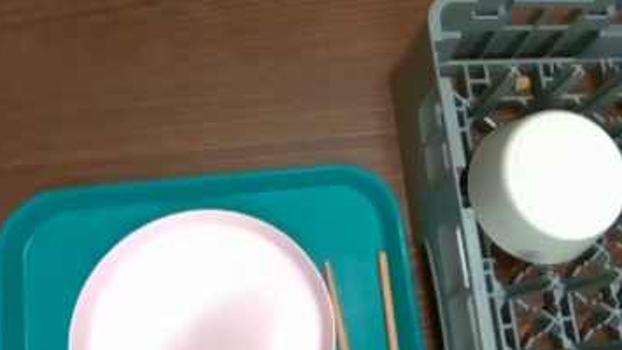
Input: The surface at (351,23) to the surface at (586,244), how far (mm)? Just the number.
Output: 281
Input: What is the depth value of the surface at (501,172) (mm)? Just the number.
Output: 388
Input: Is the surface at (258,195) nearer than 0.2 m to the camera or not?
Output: No.
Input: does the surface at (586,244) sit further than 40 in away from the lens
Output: No.
